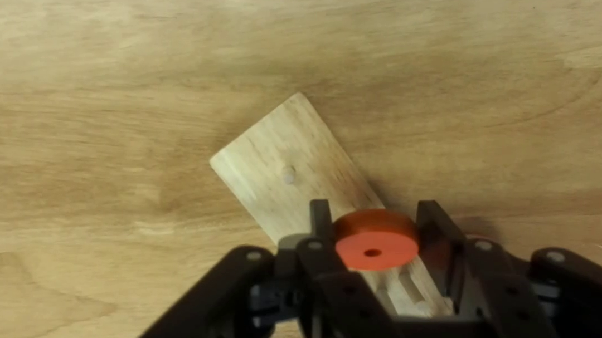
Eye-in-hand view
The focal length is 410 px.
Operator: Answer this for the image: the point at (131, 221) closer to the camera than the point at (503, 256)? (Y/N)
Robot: N
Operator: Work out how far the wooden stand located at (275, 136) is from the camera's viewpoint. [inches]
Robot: 7.6 inches
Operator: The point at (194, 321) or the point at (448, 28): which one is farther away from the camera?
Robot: the point at (448, 28)
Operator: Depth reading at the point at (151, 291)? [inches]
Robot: 8.4 inches
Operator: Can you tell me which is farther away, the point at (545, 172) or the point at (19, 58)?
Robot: the point at (545, 172)
